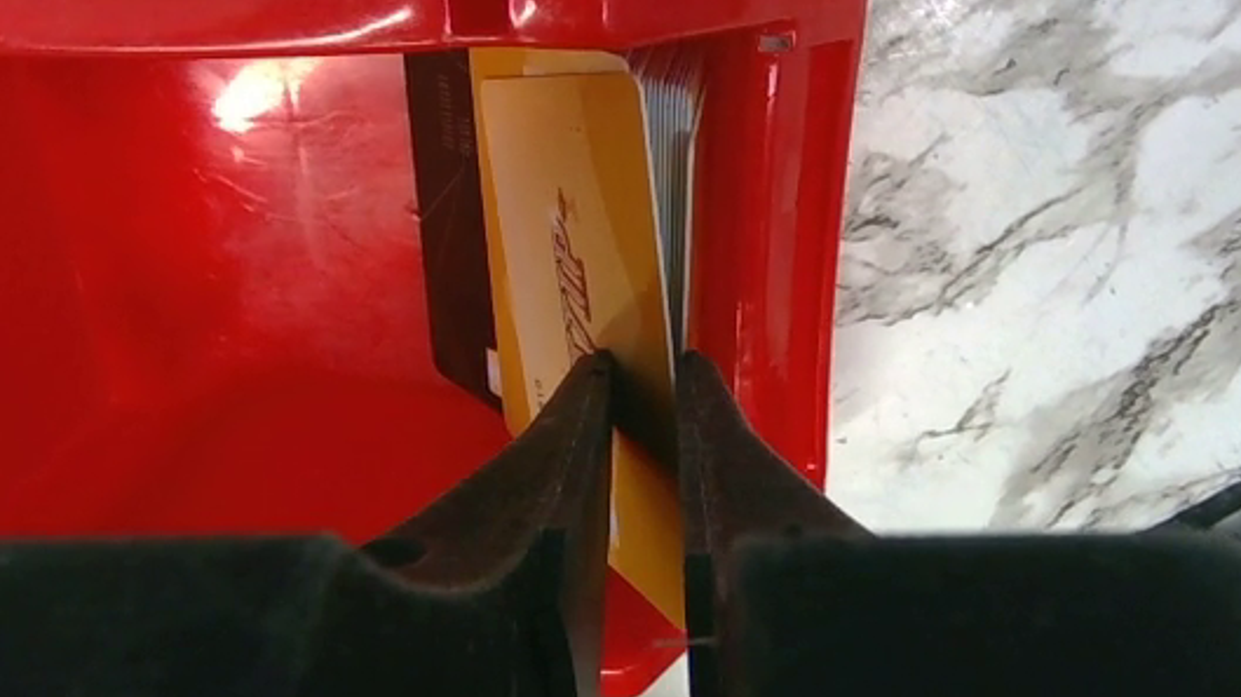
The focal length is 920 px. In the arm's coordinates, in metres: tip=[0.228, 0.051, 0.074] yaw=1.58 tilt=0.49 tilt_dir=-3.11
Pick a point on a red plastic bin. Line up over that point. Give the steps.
Red plastic bin: pixel (181, 348)
Spot straight below the gripper: (656, 380)
Offset right in the picture ~ -0.114 m
Offset up in the picture ~ -0.023 m (measured parallel to the ground, though from here the point appears above the landing spot)
Picture right, in the arm's axes = (cos(yaw), sin(yaw)) = (cos(1.58), sin(1.58)) = (-0.009, 1.000)
Picture up, in the arm's axes = (-sin(yaw), cos(yaw)) = (-1.000, -0.009)
Move = offset right * picture right + offset up * picture up = -0.114 * (-0.009, 1.000) + (-0.023) * (-1.000, -0.009) = (0.024, -0.114) m
Target = tip + move = (0.228, 0.051) + (0.024, -0.114) = (0.252, -0.063) m
Length of the move = sqrt(0.024**2 + (-0.114)**2) = 0.116 m
Lined up before the move (within 0.02 m)? 0.116 >= 0.02, so no
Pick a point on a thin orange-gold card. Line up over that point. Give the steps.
Thin orange-gold card: pixel (573, 219)
Spot straight below the gripper: (656, 380)
Offset right in the picture ~ -0.013 m
Offset up in the picture ~ 0.025 m
Picture right, in the arm's axes = (cos(yaw), sin(yaw)) = (cos(1.58), sin(1.58)) = (-0.009, 1.000)
Picture up, in the arm's axes = (-sin(yaw), cos(yaw)) = (-1.000, -0.009)
Move = offset right * picture right + offset up * picture up = -0.013 * (-0.009, 1.000) + 0.025 * (-1.000, -0.009) = (-0.025, -0.013) m
Target = tip + move = (0.228, 0.051) + (-0.025, -0.013) = (0.203, 0.038) m
Length of the move = sqrt((-0.025)**2 + (-0.013)**2) = 0.028 m
Lined up before the move (within 0.02 m)? 0.028 >= 0.02, so no
